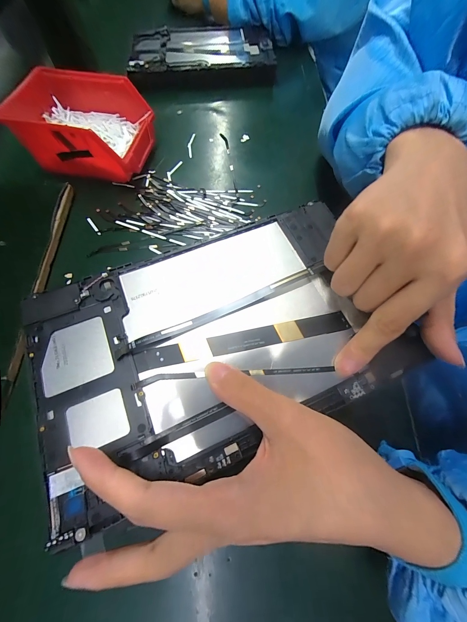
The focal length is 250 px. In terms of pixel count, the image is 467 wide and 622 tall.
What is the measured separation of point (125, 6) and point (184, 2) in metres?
0.244

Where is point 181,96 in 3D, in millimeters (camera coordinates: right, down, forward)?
(-84, -349, 411)

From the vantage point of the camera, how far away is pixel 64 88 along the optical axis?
320 mm

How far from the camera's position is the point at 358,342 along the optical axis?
0.511 ft

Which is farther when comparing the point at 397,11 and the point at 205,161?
the point at 205,161

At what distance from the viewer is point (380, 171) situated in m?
0.182

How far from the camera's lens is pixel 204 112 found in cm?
39.8

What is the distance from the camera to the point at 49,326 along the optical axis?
0.167 m

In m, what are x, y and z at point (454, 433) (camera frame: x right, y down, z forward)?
(0.239, 0.133, 0.274)

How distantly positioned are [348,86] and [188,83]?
296 millimetres

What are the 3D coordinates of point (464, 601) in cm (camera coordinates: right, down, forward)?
(10.8, 13.6, 11.9)

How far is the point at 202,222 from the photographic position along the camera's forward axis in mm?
306

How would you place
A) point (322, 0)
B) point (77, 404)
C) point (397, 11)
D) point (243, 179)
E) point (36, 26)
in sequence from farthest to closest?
point (36, 26) > point (322, 0) > point (243, 179) > point (397, 11) > point (77, 404)

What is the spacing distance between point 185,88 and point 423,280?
1.591 feet

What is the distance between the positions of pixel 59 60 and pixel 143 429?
1029mm

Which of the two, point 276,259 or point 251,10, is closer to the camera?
point 276,259

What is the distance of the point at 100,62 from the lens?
0.729m

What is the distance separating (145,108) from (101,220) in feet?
0.526

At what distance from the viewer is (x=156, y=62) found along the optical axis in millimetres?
414

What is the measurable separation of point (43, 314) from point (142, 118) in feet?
0.980

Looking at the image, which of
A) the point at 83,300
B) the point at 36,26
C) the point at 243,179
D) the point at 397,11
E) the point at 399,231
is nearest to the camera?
the point at 399,231

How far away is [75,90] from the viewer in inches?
12.60

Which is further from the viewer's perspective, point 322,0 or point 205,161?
point 322,0
